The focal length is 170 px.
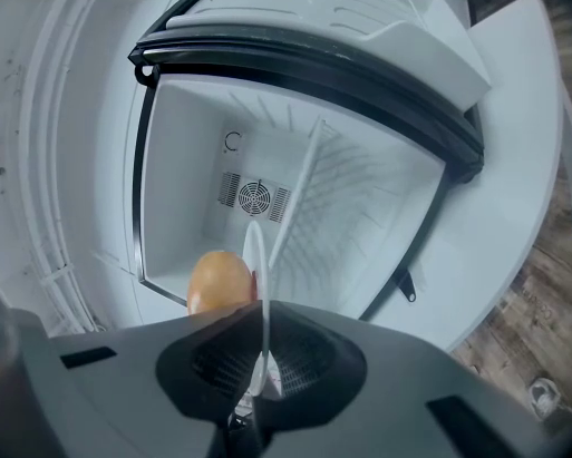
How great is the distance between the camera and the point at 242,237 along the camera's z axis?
0.45 meters

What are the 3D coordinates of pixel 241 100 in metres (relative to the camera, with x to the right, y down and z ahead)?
(-0.061, -0.183, 0.197)

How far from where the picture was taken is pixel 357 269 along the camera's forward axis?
1.053ft

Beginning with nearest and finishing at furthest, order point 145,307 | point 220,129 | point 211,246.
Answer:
1. point 220,129
2. point 211,246
3. point 145,307

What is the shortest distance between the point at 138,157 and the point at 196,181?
15.6 centimetres

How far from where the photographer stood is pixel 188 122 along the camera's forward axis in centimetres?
23.3

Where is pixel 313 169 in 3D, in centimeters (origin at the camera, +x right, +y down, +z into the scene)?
(6.7, -13.7, 38.0)

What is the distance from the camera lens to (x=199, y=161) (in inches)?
12.41

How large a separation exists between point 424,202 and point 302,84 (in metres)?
0.21

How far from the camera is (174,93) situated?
16.9 cm

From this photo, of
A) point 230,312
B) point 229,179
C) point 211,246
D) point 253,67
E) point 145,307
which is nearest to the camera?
point 230,312

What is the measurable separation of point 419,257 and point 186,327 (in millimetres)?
305

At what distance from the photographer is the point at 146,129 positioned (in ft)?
0.56

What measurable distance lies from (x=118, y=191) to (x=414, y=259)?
1597 millimetres

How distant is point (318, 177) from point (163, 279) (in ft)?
1.35

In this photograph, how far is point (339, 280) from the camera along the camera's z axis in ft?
1.24

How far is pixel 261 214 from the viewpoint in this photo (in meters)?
0.42

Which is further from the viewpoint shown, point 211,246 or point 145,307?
point 145,307

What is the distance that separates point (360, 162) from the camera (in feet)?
1.18

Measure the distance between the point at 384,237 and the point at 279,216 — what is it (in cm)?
24.6

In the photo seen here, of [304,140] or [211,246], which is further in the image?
[211,246]

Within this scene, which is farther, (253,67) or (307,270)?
(307,270)

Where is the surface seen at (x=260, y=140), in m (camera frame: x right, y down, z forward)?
(-0.057, -0.205, 0.358)
